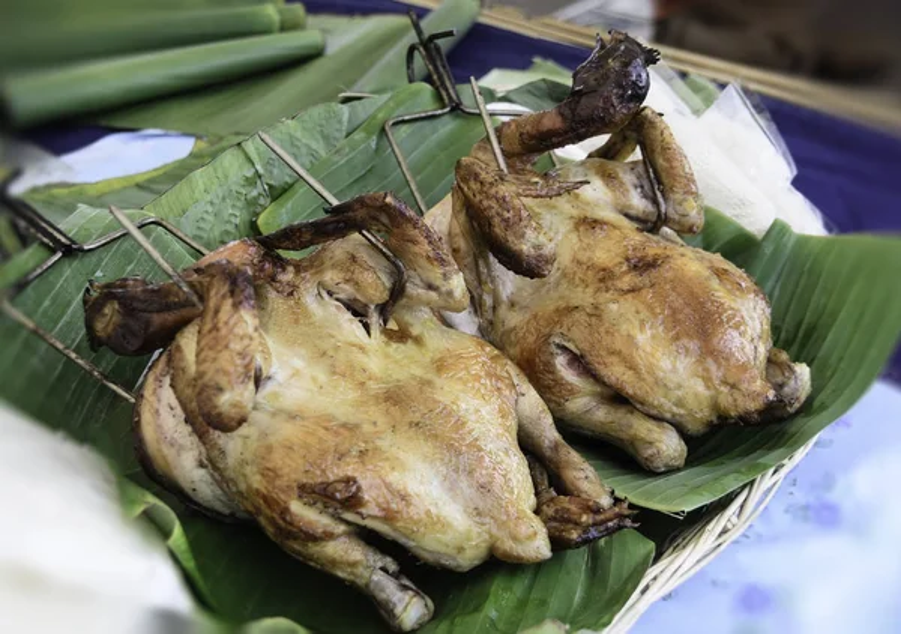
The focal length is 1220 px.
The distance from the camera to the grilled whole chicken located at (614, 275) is 0.738 m.
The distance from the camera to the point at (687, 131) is 0.956 m.
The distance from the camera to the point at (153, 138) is 1.081 m.
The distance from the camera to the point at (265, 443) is 0.632 m.
